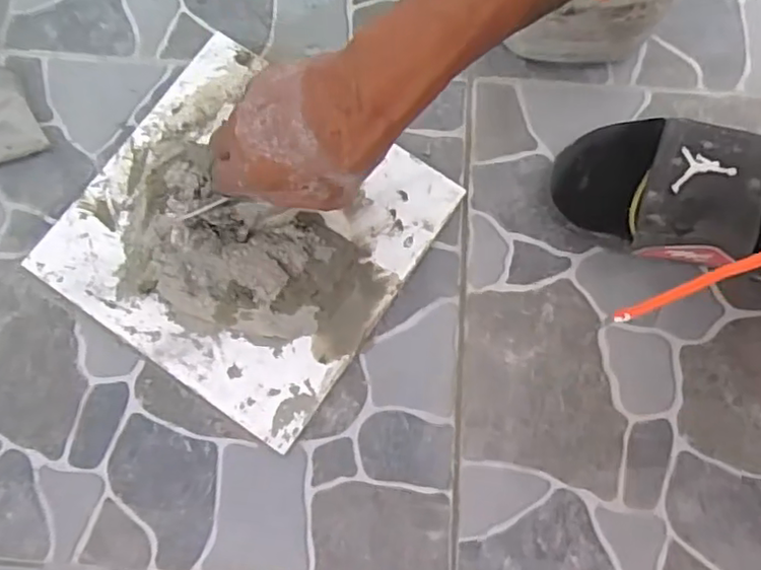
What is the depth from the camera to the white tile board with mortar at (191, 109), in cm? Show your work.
Edge pixels: (124, 141), (375, 325)
True span across the line of sight ≈ 23.5 cm
Apparent span = √((375 − 124)² + (325 − 141)²) = 311 px
Focal length ≈ 630 px
Depth = focal length × true span ÷ apparent span = 630 × 23.5 ÷ 311 = 47.6 cm
